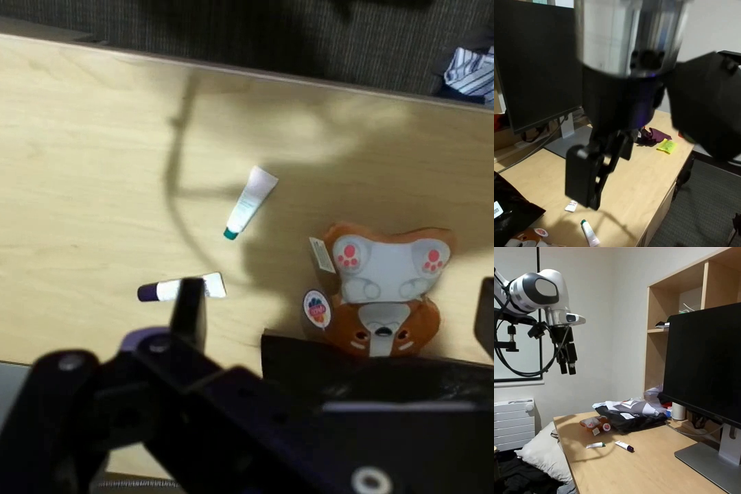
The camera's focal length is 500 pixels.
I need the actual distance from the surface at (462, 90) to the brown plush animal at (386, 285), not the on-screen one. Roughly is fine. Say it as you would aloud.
eight hundred thirty-four millimetres
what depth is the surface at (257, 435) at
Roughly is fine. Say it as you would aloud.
eighty-one millimetres
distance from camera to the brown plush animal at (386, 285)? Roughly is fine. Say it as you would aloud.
four hundred millimetres
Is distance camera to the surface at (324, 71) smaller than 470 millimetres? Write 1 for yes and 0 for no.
0
